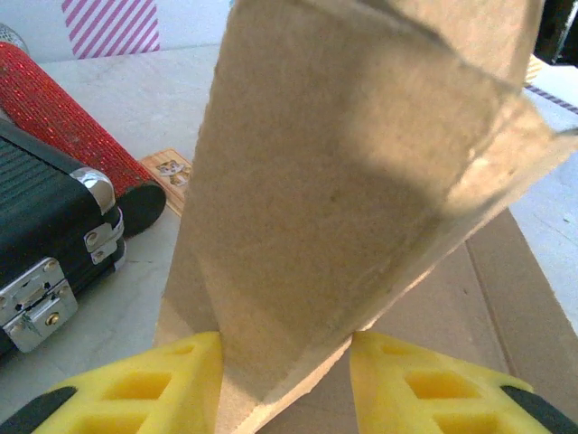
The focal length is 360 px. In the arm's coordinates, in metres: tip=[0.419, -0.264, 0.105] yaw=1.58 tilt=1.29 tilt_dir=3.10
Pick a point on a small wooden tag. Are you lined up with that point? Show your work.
Small wooden tag: pixel (172, 170)
Going straight down, the gripper lands at: (286, 352)
Gap right in the picture ≈ -0.066 m
Gap up in the picture ≈ 0.153 m
Picture right, in the arm's axes = (cos(yaw), sin(yaw)) = (cos(1.58), sin(1.58)) = (-0.009, 1.000)
Picture up, in the arm's axes = (-sin(yaw), cos(yaw)) = (-1.000, -0.009)
Move = gap right × picture right + gap up × picture up = -0.066 × (-0.009, 1.000) + 0.153 × (-1.000, -0.009) = (-0.152, -0.067) m
Goal = tip + move = (0.419, -0.264) + (-0.152, -0.067) = (0.267, -0.331) m
Length of the move = √((-0.152)² + (-0.067)²) = 0.166 m
Lined up (within 0.02 m)? 0.166 ≥ 0.02, so no
